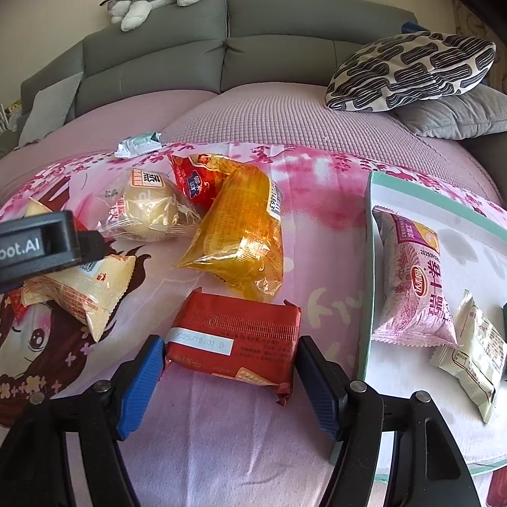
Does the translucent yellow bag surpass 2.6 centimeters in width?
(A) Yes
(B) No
(A) Yes
